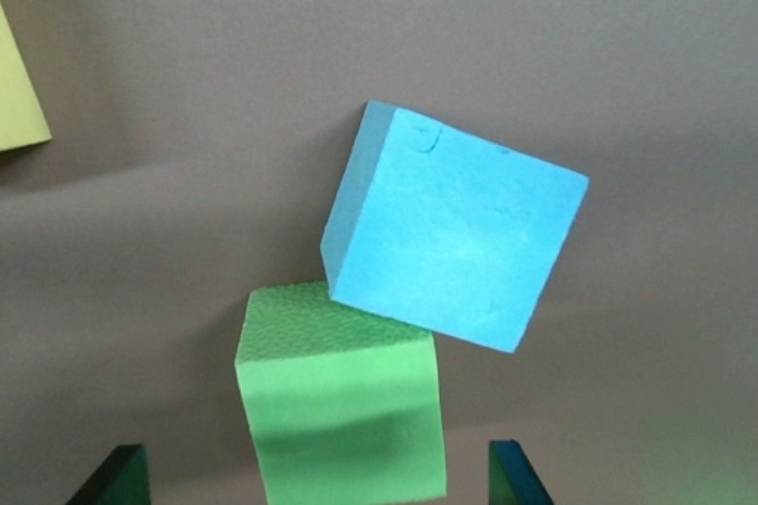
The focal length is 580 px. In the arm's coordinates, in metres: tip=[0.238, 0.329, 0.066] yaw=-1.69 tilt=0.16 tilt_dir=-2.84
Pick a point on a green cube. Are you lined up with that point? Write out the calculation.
Green cube: pixel (341, 404)
Going straight down, the gripper lands at: (319, 430)
Error right in the picture ≈ 0.007 m
Error up in the picture ≈ 0.009 m
Picture right, in the arm's axes = (cos(yaw), sin(yaw)) = (cos(-1.69), sin(-1.69)) = (-0.119, -0.993)
Picture up, in the arm's axes = (-sin(yaw), cos(yaw)) = (0.993, -0.119)
Move = error right * picture right + error up * picture up = 0.007 * (-0.119, -0.993) + 0.009 * (0.993, -0.119) = (0.008, -0.008) m
Target = tip + move = (0.238, 0.329) + (0.008, -0.008) = (0.246, 0.321) m
Distance to move = sqrt(0.008^2 + (-0.008)^2) = 0.011 m
Lined up (within 0.02 m)? 0.011 < 0.02, so yes
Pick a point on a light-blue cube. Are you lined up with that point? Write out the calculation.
Light-blue cube: pixel (458, 224)
Going straight down, the gripper lands at: (319, 430)
Error right in the picture ≈ 0.041 m
Error up in the picture ≈ 0.062 m
Picture right, in the arm's axes = (cos(yaw), sin(yaw)) = (cos(-1.69), sin(-1.69)) = (-0.119, -0.993)
Picture up, in the arm's axes = (-sin(yaw), cos(yaw)) = (0.993, -0.119)
Move = error right * picture right + error up * picture up = 0.041 * (-0.119, -0.993) + 0.062 * (0.993, -0.119) = (0.057, -0.048) m
Target = tip + move = (0.238, 0.329) + (0.057, -0.048) = (0.295, 0.281) m
Distance to move = sqrt(0.057^2 + (-0.048)^2) = 0.075 m
Lined up (within 0.02 m)? 0.075 >= 0.02, so no
